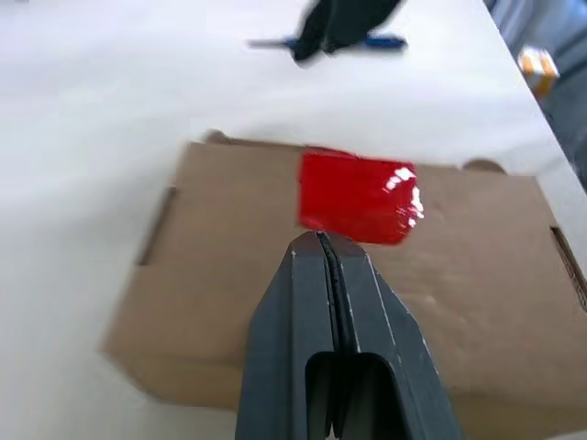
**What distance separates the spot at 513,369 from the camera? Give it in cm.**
Approx. 10.2 cm

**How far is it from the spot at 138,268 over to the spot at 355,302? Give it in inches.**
Approx. 3.5 in

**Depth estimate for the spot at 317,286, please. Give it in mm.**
Approx. 65 mm

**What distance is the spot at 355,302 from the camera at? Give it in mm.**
Approx. 63 mm

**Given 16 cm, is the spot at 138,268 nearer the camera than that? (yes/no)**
Yes

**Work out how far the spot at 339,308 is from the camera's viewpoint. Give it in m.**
Approx. 0.063 m

